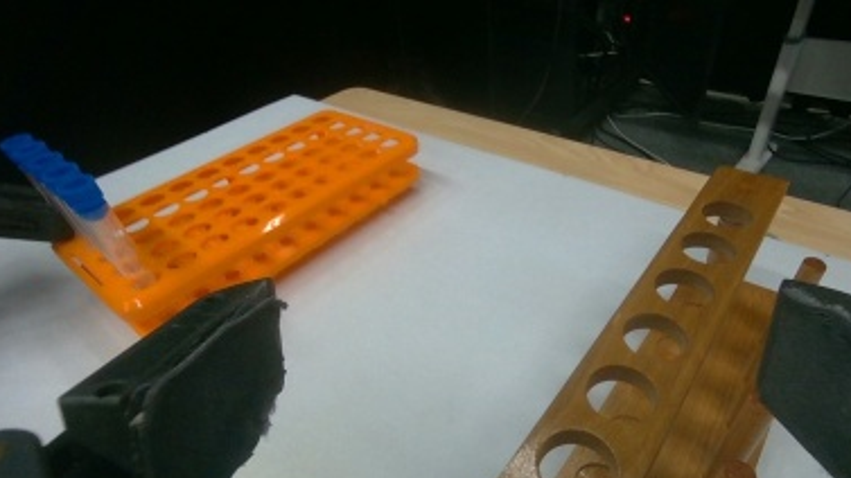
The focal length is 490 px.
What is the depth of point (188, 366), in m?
0.062
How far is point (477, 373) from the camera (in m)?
0.276
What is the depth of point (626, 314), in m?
0.186
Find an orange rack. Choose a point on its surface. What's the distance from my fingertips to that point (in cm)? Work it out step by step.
Where the fingertips would meet: pixel (507, 298), depth ≈ 11.2 cm
Orange rack: pixel (244, 215), depth ≈ 33.2 cm
Forward = object depth - fingertip depth = 33.2 - 11.2 = 22.0 cm
Right of the fingertips ≈ -16.1 cm
Down from the fingertips ≈ -4.4 cm
Total distance = √(forward² + right² + down²) = √(22.0² + (-16.1)² + (-4.4)²) = 27.6 cm
